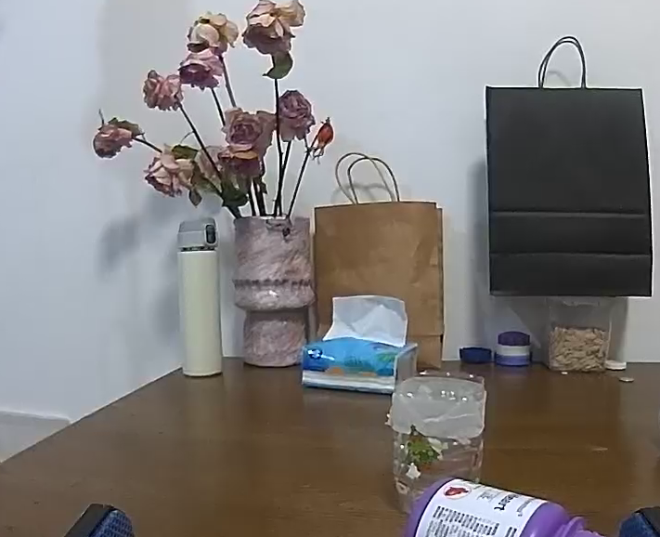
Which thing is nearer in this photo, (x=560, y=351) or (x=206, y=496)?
(x=206, y=496)

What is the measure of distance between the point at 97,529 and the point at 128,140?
2.899 ft

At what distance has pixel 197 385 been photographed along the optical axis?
2.584 feet

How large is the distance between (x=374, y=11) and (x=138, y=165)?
0.52 m

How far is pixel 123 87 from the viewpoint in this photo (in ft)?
3.47

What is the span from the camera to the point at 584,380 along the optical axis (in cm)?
76.7

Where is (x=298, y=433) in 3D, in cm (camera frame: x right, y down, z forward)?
(-3.4, 16.8, 56.9)

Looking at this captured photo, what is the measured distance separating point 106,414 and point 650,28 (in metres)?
1.07

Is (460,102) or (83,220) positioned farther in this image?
(83,220)

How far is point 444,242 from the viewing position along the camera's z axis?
957mm

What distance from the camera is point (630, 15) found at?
0.88m

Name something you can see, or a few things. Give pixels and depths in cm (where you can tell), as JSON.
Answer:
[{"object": "clear plastic cup", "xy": [439, 438]}, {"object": "tissue box", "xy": [360, 357], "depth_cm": 73.0}, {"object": "white flask", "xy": [200, 301], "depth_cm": 83.9}, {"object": "brown table", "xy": [212, 496], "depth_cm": 41.1}]

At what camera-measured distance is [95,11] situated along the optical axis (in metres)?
1.06

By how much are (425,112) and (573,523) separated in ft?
2.68

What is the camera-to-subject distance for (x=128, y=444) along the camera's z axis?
1.742 feet

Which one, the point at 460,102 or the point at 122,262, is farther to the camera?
the point at 122,262

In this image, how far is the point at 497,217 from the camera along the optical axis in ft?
2.71

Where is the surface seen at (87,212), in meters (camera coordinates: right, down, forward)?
(-0.488, -0.123, 1.081)
